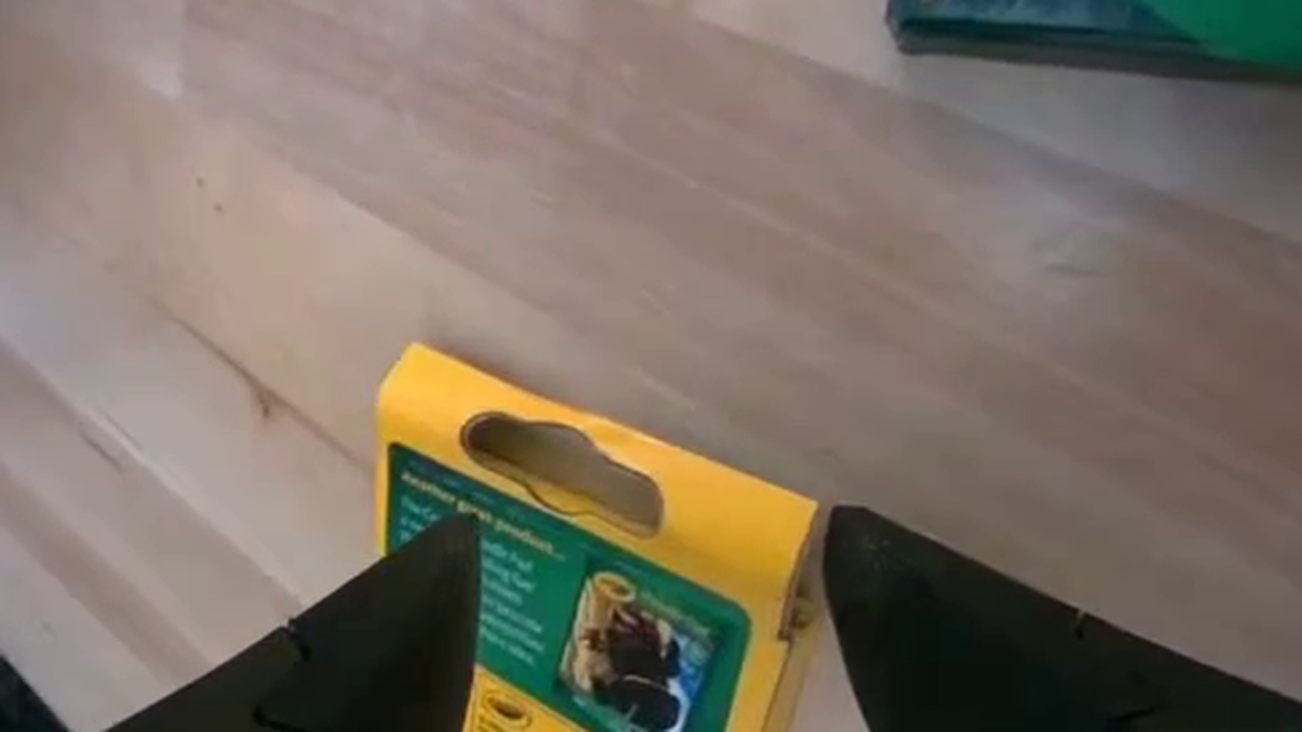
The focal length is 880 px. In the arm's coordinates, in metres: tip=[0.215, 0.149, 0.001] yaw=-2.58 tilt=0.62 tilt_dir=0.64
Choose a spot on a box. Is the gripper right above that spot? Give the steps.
Box: at (652, 606)
Going straight down, the gripper lands at: (686, 553)
Error right in the picture ≈ -0.005 m
Error up in the picture ≈ -0.010 m
Picture right, in the arm's axes = (cos(yaw), sin(yaw)) = (cos(-2.58), sin(-2.58)) = (-0.846, -0.533)
Picture up, in the arm's axes = (-sin(yaw), cos(yaw)) = (0.533, -0.846)
Move = error right * picture right + error up * picture up = -0.005 * (-0.846, -0.533) + (-0.010) * (0.533, -0.846) = (-0.001, 0.011) m
New position = tip + move = (0.215, 0.149) + (-0.001, 0.011) = (0.214, 0.160) m
Length of the move = sqrt((-0.001)^2 + 0.011^2) = 0.011 m
Lined up (within 0.02 m)? 0.011 < 0.02, so yes
